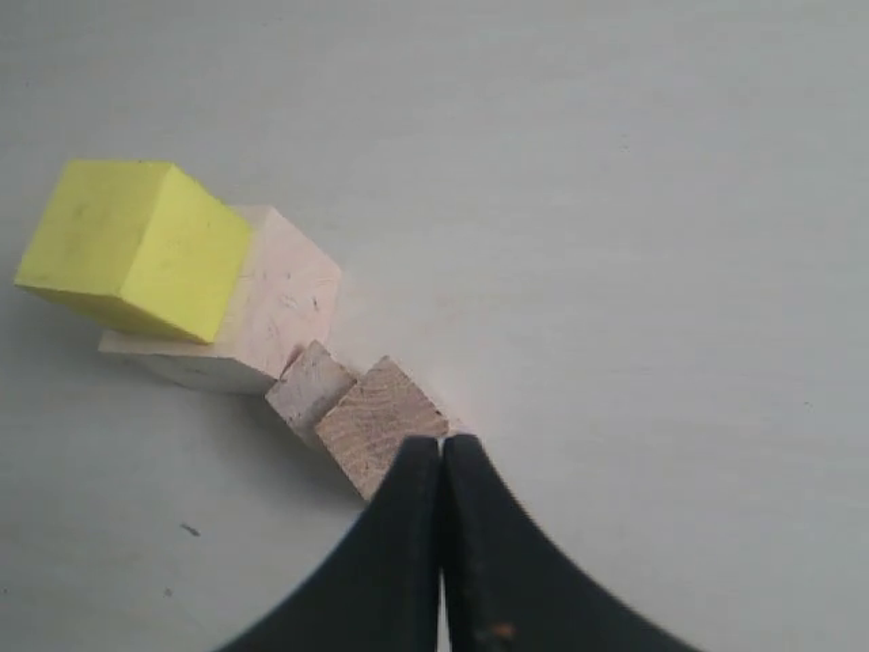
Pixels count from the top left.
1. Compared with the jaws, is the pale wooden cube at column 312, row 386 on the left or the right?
Looks like left.
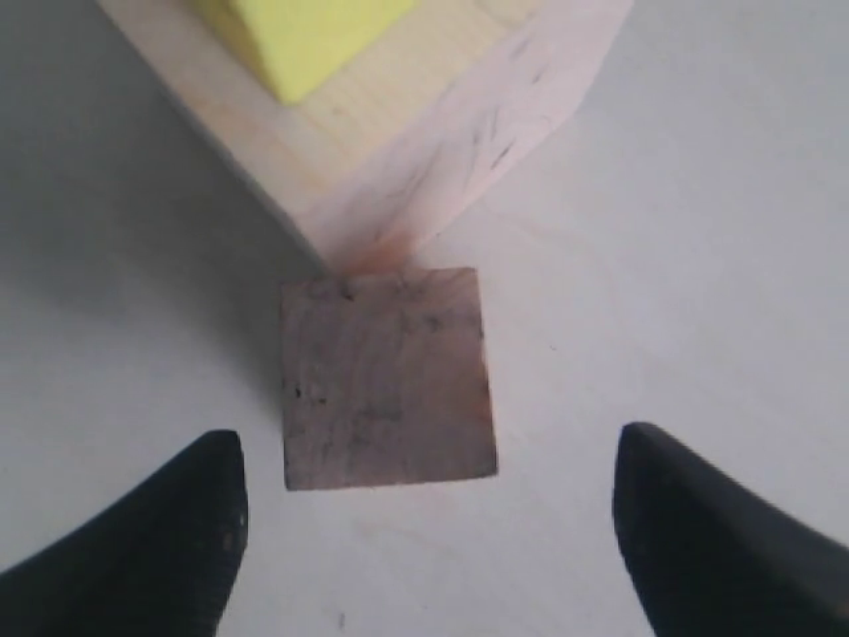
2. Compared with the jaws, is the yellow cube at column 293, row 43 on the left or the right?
Looks like left.
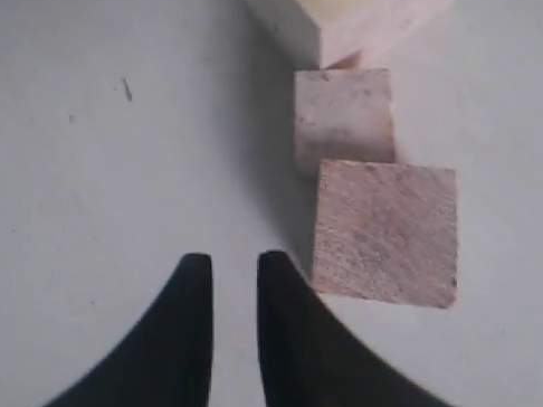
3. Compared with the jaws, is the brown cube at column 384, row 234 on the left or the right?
Looks like right.
